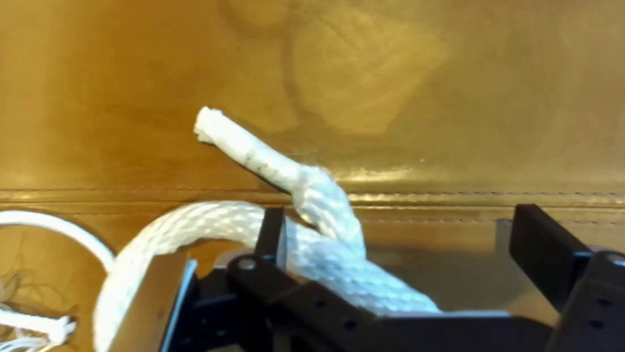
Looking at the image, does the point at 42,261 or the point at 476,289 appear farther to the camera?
the point at 42,261

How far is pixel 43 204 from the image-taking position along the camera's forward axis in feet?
0.685

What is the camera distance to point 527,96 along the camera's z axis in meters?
0.178

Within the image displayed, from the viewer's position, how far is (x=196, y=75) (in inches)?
7.80

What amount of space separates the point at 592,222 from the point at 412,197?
0.077 meters

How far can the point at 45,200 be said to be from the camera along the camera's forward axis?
0.684 feet

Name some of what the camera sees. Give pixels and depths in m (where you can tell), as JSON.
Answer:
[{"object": "gold chair", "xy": [502, 88], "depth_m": 0.179}, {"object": "thin cord", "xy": [15, 218]}]

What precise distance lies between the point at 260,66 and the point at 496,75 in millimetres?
105

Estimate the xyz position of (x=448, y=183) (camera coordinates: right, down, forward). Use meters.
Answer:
(0.061, 0.004, 0.183)

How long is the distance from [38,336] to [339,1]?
0.704ft

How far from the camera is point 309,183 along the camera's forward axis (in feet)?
0.577

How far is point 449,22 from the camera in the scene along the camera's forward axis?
180mm

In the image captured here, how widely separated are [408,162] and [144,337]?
13.2cm

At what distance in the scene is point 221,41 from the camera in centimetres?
19.5

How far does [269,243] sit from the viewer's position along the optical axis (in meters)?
0.131

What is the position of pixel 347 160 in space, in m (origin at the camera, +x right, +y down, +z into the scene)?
(0.016, -0.007, 0.190)

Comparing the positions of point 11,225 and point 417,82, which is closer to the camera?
point 417,82
